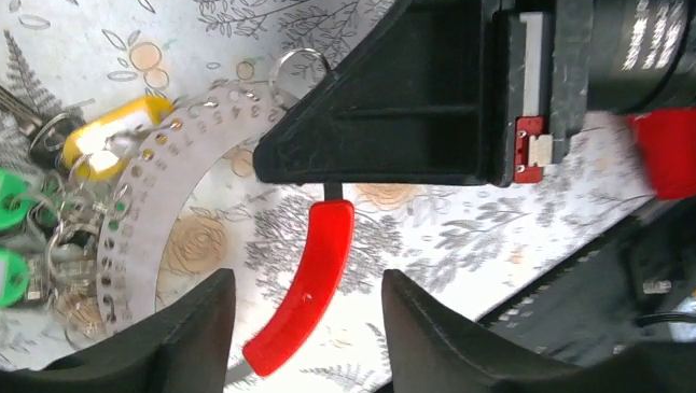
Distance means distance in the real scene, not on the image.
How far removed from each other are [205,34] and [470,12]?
0.374ft

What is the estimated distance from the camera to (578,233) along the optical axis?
12.70 inches

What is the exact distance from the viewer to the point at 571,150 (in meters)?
0.316

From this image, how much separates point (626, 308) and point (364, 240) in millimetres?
227

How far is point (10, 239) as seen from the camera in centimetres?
16.9

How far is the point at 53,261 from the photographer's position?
175 mm

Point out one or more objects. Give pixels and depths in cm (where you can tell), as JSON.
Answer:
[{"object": "keys", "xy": [109, 132], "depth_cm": 18.2}, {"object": "keyring", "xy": [142, 205]}]

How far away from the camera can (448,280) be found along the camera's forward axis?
27.1cm

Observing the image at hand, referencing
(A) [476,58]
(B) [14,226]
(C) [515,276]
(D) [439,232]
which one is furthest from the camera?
(C) [515,276]

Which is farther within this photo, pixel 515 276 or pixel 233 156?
pixel 515 276

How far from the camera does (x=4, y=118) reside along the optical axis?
0.548 feet

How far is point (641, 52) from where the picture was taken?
146mm

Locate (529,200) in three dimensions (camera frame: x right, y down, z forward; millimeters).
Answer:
(114, 3, 299)

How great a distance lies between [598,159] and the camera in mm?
329

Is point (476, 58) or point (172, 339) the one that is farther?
point (476, 58)

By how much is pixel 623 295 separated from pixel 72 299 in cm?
35.3

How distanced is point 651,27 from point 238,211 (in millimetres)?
166

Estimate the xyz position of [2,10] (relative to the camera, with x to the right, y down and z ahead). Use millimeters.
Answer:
(-129, -70, 166)
